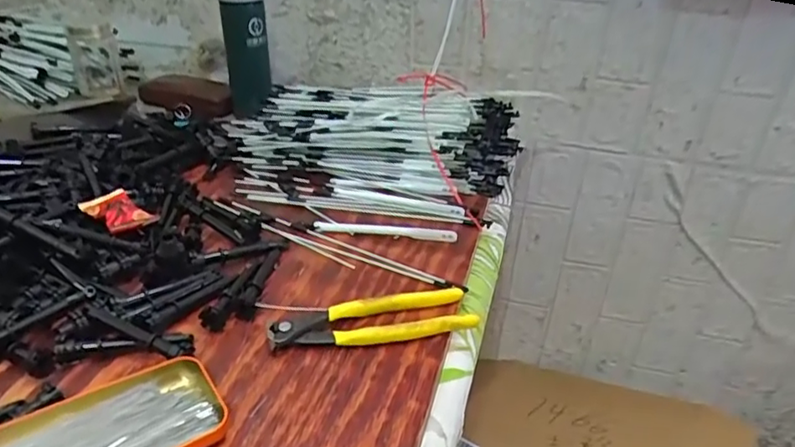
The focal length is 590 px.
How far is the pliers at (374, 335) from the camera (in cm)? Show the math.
Edge pixels: (270, 344), (476, 314)
True span across the line of sight ≈ 16.6 cm
Apparent span = √((476 - 270)² + (344 - 314)²) = 208 px
Depth = focal length × true span / apparent span = 590 × 16.6 / 208 = 47.1 cm
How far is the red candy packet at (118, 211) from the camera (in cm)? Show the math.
Edge pixels: (77, 205), (159, 219)
True span across the line of sight ≈ 7.9 cm
Apparent span = √((159 - 77)² + (219 - 205)²) = 83 px
Depth = focal length × true span / apparent span = 590 × 7.9 / 83 = 56.2 cm
